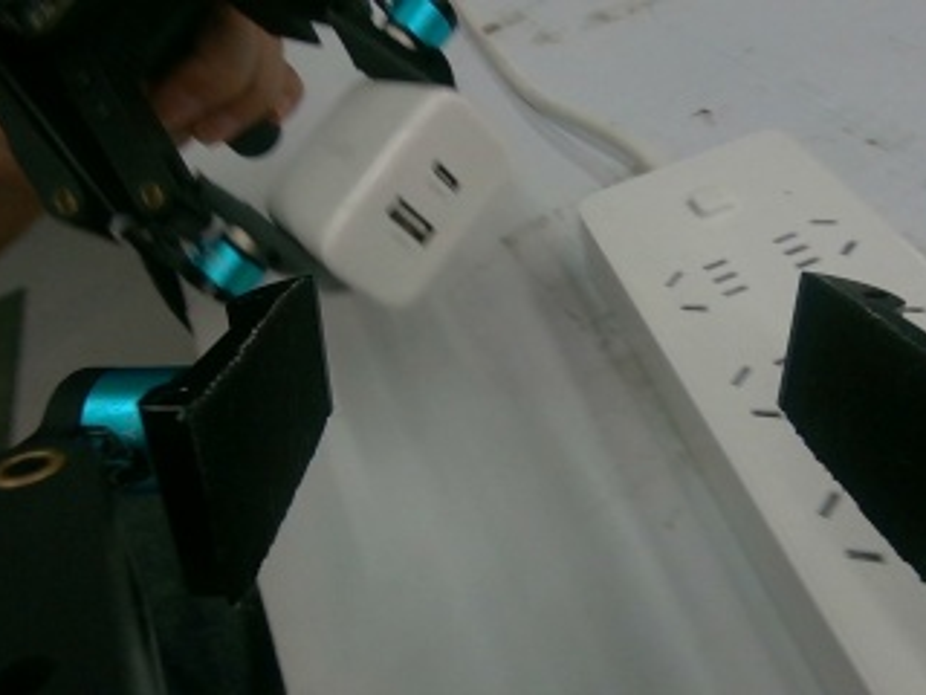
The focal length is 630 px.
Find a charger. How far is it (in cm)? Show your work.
Location: (389, 183)
Edge pixels: (326, 264), (457, 95)
Span in pixels = sqrt((457 - 326)^2 + (264 - 95)^2) = 214 px
True span: about 4.9 cm
Distance = focal length * true span / span in pixels = 630 * 4.9 / 214 = 14.4 cm
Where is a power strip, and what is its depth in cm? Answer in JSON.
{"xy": [707, 233], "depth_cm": 21.7}
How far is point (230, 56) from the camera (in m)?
0.202
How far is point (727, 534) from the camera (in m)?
0.185
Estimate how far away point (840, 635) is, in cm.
13.9
